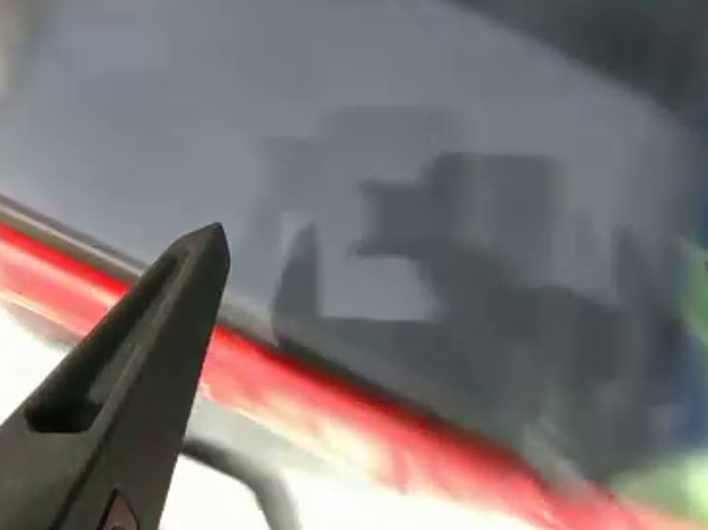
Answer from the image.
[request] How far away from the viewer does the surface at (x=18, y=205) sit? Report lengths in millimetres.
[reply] About 227 millimetres
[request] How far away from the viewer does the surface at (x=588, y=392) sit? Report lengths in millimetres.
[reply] About 208 millimetres
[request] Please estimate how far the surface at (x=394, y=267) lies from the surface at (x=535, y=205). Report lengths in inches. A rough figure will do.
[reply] About 2 inches
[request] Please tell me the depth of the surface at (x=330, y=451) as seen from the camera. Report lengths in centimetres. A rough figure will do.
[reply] About 22 centimetres
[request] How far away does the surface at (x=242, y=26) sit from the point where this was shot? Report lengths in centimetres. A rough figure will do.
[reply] About 24 centimetres
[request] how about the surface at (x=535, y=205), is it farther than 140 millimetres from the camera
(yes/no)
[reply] Yes
